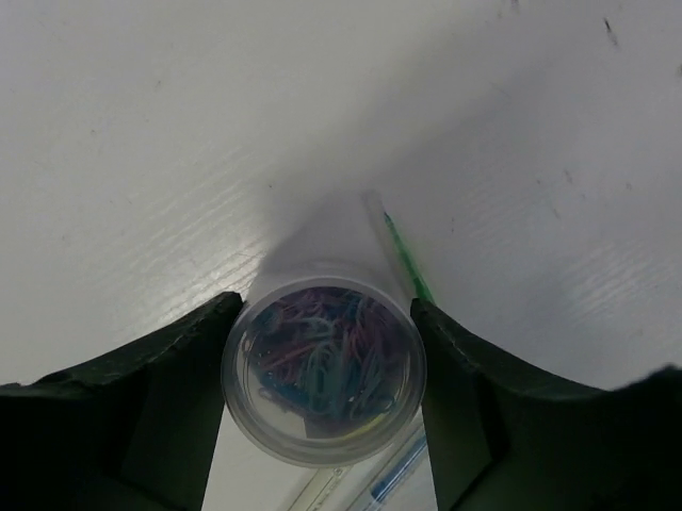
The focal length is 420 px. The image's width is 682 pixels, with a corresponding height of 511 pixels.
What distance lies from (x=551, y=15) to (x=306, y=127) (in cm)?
9.6

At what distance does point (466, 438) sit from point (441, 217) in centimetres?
9.4

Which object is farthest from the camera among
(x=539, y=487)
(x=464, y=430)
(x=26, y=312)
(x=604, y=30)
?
(x=26, y=312)

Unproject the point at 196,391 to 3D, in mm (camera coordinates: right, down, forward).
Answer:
(-38, 34, 108)

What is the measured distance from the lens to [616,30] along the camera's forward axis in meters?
0.147

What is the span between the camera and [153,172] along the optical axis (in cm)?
16.4

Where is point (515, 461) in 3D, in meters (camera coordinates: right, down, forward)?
(0.026, 0.030, 0.062)

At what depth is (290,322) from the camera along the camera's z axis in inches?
4.86

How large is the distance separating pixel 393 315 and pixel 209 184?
91 millimetres

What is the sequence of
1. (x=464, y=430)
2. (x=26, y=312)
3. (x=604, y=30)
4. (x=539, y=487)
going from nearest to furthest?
(x=539, y=487) < (x=464, y=430) < (x=604, y=30) < (x=26, y=312)

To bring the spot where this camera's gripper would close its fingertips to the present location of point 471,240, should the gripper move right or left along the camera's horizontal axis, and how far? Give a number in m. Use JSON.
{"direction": "right", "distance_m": 0.057}

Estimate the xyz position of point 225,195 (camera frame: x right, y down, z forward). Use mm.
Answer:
(-45, -25, 164)

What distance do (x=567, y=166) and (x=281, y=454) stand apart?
14.1cm

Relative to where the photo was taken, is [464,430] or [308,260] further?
[308,260]

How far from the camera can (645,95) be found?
15.0cm

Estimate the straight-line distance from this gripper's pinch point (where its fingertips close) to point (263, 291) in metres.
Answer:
0.033

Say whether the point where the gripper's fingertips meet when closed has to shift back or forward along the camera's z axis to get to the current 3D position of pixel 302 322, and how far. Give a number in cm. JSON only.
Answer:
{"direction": "back", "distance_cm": 2.6}

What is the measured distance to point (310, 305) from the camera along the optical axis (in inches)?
4.84

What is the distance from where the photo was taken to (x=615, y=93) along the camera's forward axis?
0.494ft

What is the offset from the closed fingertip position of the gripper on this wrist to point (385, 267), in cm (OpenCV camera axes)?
(2.3, -1.3, 1.6)

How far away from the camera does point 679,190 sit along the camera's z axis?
155mm

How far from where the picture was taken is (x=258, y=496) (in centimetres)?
18.7

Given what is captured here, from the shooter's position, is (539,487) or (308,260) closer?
(539,487)

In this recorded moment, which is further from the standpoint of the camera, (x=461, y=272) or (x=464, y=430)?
(x=461, y=272)

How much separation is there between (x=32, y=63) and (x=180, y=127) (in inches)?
2.43

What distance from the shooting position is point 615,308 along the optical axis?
164mm

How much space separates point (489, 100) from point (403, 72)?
0.109 feet
